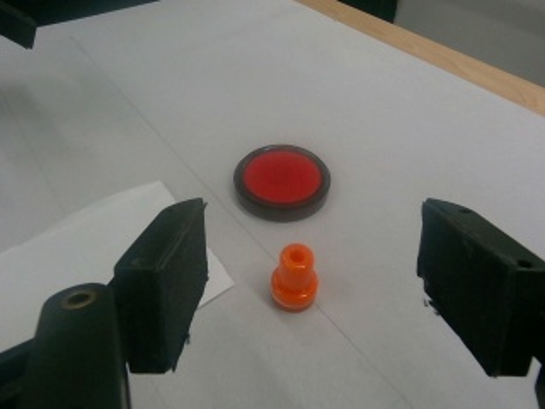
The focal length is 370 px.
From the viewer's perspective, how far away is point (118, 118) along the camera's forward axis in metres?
0.334

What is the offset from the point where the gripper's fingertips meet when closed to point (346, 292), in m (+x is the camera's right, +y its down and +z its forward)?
(0.032, 0.045, 0.105)

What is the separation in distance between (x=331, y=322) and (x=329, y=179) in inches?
3.99

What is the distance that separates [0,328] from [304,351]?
16.3 cm

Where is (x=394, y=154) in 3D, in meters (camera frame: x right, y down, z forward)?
(0.100, -0.041, 0.302)

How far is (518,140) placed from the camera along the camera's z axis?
12.40 inches

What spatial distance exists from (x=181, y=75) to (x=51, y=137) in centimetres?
13.9

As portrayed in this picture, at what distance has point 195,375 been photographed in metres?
0.186

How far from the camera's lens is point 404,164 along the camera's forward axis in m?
0.293

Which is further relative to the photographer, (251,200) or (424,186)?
(424,186)

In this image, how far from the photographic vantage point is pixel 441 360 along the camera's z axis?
19.0 centimetres

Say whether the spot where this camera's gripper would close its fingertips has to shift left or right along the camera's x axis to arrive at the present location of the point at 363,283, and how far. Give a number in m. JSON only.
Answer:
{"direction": "right", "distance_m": 0.044}

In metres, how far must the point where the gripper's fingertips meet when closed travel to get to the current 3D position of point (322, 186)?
0.148

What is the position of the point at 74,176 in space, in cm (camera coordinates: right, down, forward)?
(-15.0, -2.1, 28.3)

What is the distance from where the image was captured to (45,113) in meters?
0.339

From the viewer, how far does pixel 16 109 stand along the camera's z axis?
0.342 metres

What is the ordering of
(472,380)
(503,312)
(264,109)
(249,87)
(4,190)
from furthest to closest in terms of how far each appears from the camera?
(249,87) → (264,109) → (4,190) → (472,380) → (503,312)

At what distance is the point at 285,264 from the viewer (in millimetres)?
188

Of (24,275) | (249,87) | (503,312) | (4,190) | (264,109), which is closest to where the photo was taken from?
(503,312)

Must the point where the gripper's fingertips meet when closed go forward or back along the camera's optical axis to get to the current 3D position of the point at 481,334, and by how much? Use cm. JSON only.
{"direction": "back", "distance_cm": 3.8}

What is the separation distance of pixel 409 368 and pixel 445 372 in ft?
0.059

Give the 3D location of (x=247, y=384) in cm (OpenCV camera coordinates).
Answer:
(-1.2, 8.9, 18.3)

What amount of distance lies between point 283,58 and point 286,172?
20.2 centimetres

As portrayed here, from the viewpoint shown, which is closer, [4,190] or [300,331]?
[300,331]

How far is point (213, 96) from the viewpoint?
1.181 ft
